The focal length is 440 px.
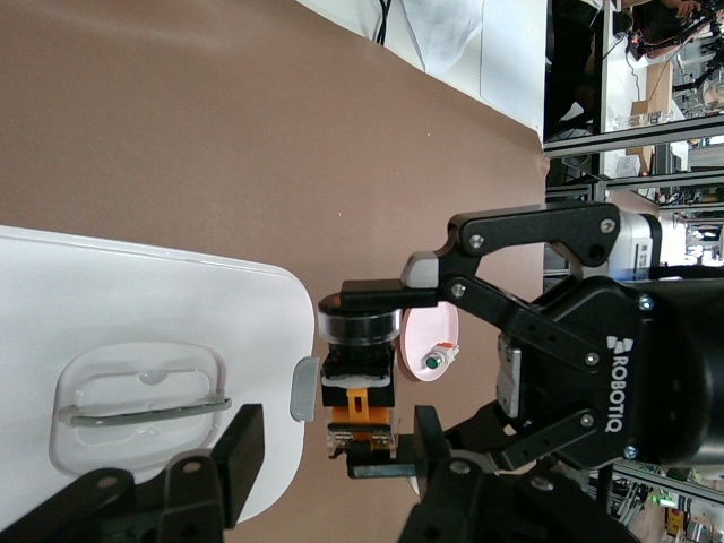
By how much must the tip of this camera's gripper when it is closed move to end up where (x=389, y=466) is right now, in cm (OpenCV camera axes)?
(2.0, 1.5, 1.2)

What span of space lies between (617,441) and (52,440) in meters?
0.330

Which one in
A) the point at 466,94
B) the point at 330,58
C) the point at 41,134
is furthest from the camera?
the point at 466,94

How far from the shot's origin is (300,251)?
62.2 cm

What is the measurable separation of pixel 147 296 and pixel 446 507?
0.978ft

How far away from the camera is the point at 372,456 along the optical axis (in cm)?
17.6

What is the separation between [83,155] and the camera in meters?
0.421

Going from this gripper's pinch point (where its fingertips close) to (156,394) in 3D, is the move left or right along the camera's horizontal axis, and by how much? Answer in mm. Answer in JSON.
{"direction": "left", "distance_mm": 150}

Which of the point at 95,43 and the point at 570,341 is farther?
the point at 95,43

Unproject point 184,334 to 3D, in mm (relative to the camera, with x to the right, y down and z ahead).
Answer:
(-145, 46, 350)

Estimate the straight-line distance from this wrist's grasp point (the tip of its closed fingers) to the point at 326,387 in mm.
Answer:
21

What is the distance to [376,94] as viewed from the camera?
72.4 centimetres

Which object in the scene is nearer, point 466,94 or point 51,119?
point 51,119

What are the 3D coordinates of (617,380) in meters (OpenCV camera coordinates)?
(0.106, 0.044, 0.183)

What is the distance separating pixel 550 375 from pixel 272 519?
1.826 ft

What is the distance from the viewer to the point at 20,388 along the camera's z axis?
0.271 m

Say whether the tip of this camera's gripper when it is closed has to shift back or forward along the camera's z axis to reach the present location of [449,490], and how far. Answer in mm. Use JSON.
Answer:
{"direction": "back", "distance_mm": 60}

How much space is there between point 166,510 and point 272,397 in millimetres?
330

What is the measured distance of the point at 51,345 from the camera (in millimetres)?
282

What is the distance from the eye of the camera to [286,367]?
0.424 meters

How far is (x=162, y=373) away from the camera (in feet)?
1.106

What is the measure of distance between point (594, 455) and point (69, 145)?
0.485m

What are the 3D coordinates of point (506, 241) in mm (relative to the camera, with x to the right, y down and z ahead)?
(55, -14, 170)

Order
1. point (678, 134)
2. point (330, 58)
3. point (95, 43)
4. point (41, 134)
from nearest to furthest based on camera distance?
1. point (41, 134)
2. point (95, 43)
3. point (330, 58)
4. point (678, 134)

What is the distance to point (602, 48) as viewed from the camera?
1871 millimetres

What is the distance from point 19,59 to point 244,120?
0.224m
